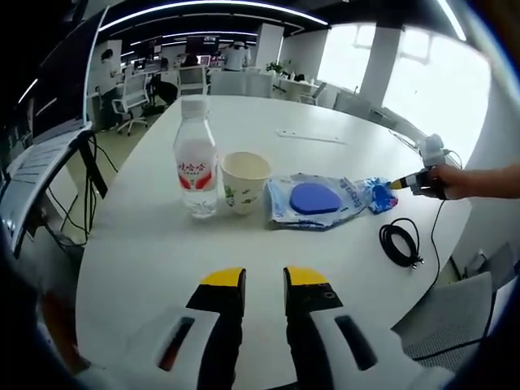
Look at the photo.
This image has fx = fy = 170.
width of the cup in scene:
6cm.
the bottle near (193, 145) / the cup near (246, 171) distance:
11cm.
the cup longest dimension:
9cm.
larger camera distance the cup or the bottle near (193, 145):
The cup.
